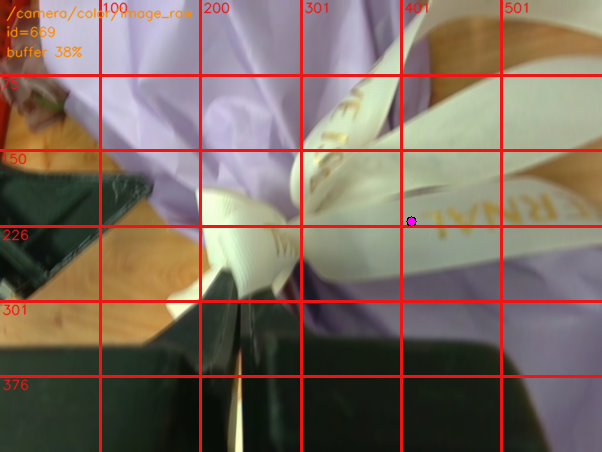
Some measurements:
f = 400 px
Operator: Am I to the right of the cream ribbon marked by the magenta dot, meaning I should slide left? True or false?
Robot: False
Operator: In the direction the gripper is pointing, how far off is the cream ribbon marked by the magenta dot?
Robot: Roughly 0.8 cm
